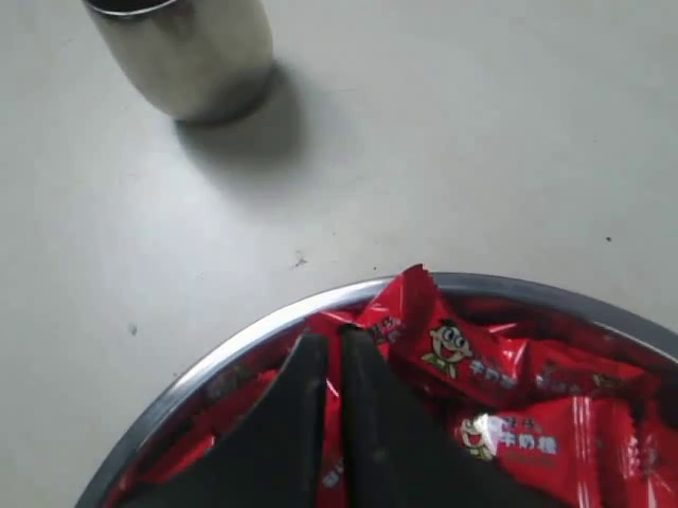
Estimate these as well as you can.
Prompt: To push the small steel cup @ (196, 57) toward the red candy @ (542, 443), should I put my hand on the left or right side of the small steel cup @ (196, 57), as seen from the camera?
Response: left

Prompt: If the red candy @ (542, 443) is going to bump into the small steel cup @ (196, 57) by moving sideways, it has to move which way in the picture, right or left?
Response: left

